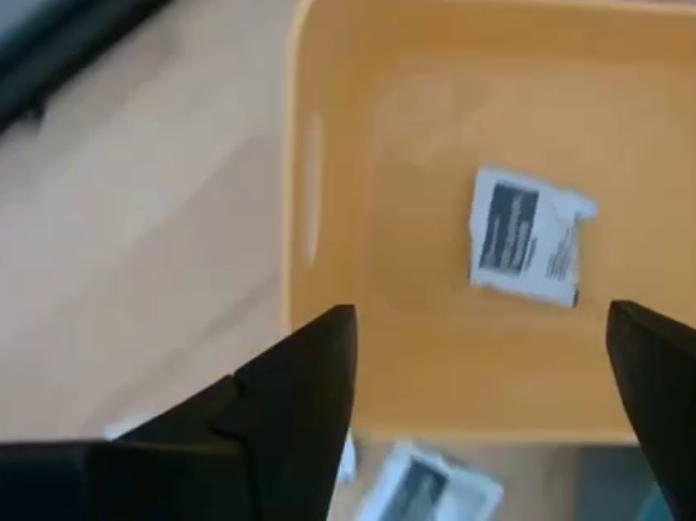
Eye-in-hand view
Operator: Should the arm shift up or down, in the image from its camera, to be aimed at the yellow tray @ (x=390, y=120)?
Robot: Looks like up.
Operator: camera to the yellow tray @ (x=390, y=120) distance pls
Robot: It's about 22.3 centimetres away.
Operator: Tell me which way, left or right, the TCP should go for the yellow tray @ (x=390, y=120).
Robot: It's left for the yellow tray @ (x=390, y=120).
